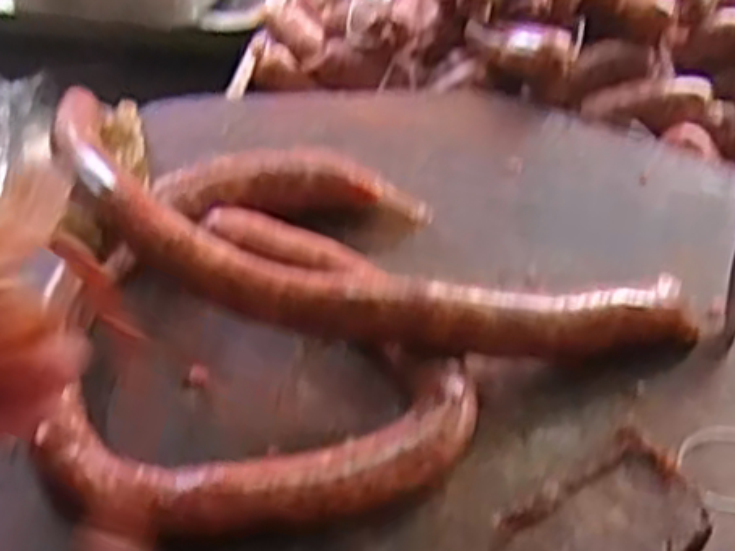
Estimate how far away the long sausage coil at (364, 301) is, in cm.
41.3
